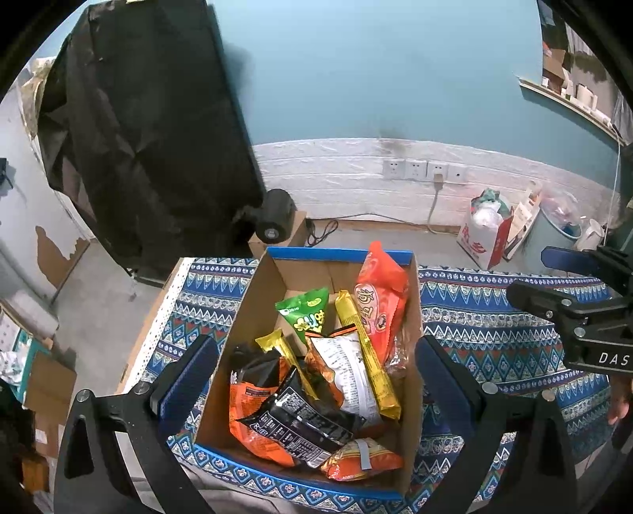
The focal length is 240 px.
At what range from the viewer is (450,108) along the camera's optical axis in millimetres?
586

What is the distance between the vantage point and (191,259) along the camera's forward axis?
0.530 meters

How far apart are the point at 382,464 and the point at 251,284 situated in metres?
0.282

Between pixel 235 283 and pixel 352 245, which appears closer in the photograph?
pixel 235 283

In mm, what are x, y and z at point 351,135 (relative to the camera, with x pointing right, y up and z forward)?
(128, 462, 761)

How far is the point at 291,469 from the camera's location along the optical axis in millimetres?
204

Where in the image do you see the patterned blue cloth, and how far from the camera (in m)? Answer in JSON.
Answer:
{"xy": [494, 316], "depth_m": 0.337}

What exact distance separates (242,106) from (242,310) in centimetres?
79.1

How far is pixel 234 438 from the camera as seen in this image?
0.840 feet

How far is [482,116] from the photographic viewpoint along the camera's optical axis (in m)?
0.559

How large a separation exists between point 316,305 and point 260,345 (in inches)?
3.82

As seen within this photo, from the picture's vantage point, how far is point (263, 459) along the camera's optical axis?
8.44 inches

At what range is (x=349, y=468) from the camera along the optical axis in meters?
0.169

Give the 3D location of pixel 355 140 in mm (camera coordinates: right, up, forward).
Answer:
(142, 448, 771)

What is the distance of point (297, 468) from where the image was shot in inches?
8.17

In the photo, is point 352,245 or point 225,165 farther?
point 352,245

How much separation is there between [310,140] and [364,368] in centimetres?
79.7

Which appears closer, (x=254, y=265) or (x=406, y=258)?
(x=406, y=258)
